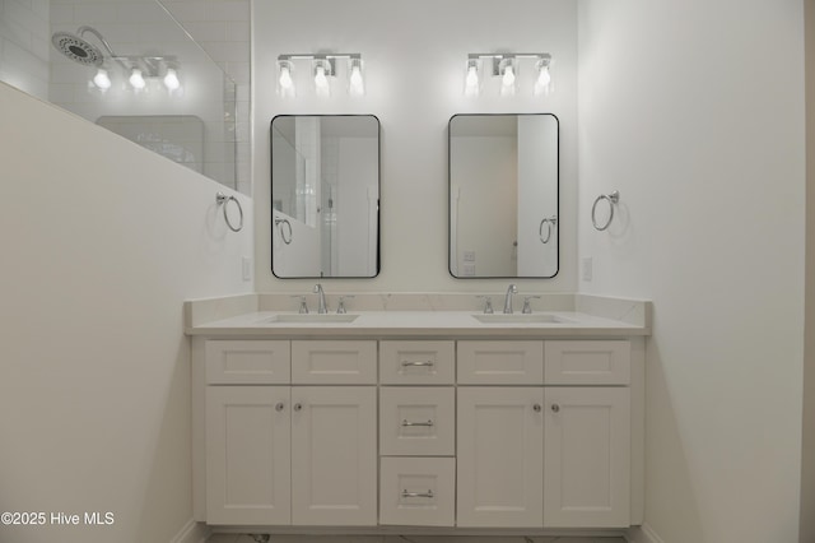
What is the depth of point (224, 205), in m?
1.671
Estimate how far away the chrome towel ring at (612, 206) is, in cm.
165.8
